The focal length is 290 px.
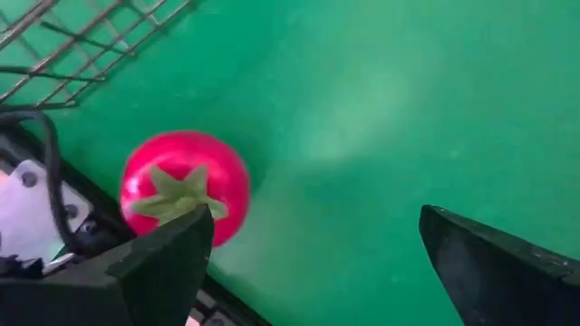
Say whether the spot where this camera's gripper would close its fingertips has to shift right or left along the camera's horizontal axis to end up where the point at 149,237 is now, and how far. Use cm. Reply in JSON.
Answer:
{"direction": "left", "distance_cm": 4.8}

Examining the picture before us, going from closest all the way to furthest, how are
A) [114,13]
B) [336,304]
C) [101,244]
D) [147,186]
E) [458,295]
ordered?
1. [458,295]
2. [147,186]
3. [101,244]
4. [114,13]
5. [336,304]

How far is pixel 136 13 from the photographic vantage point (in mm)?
192

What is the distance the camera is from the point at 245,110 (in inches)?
8.03

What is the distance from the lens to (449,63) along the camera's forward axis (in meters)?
0.205

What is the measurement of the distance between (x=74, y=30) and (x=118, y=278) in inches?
8.17

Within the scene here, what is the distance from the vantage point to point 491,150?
214 millimetres

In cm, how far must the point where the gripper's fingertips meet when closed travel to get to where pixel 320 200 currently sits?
10.5

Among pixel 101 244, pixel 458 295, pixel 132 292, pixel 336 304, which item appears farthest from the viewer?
pixel 336 304

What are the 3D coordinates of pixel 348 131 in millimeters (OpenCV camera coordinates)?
(40, -24, 208)

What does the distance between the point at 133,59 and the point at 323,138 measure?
0.140 metres

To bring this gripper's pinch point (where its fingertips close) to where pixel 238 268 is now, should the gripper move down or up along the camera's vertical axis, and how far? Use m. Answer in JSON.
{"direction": "down", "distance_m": 0.057}

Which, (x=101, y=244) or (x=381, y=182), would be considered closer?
(x=101, y=244)

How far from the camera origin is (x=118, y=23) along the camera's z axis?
193 millimetres

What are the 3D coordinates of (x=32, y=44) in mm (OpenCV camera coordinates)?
(-173, -81, 194)

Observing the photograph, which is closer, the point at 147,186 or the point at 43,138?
the point at 147,186

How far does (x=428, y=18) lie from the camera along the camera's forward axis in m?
0.201

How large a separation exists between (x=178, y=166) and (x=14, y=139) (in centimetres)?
13.1

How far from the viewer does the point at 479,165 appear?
0.214 m

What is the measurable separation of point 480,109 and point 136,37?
24.5cm

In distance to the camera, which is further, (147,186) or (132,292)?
(147,186)

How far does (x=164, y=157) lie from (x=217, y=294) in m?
0.116

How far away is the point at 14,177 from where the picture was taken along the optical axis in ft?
0.560

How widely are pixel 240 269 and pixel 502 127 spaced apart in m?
0.219

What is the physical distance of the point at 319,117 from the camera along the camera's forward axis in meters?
0.207

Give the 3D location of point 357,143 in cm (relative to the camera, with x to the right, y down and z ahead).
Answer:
(4.6, -1.6, 20.9)

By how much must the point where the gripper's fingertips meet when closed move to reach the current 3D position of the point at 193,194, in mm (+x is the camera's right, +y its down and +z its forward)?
(-57, -6, 29)
